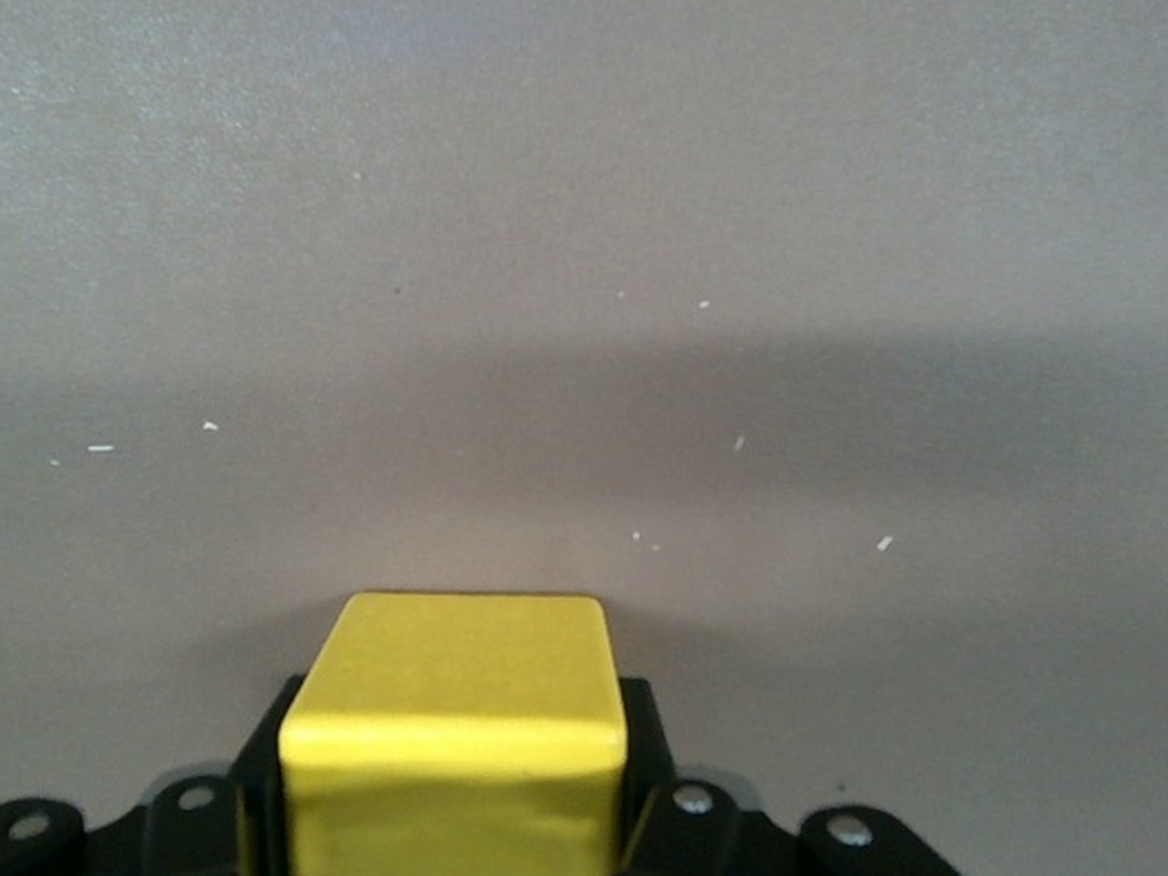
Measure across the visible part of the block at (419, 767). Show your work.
Real size ≈ 4.8 cm
Edge pixels: (282, 767), (622, 767)
Apparent size = 622 - 282 = 340 px
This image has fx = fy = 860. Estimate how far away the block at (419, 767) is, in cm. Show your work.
Distance from the camera = focal length × real size / apparent size = 860 × 4.8 / 340 = 12.1 cm
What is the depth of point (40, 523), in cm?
16.5
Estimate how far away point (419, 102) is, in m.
0.151
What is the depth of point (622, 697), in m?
0.144
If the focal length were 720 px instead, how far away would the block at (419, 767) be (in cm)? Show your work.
Distance from the camera = focal length × real size / apparent size = 720 × 4.8 / 340 = 10.2 cm
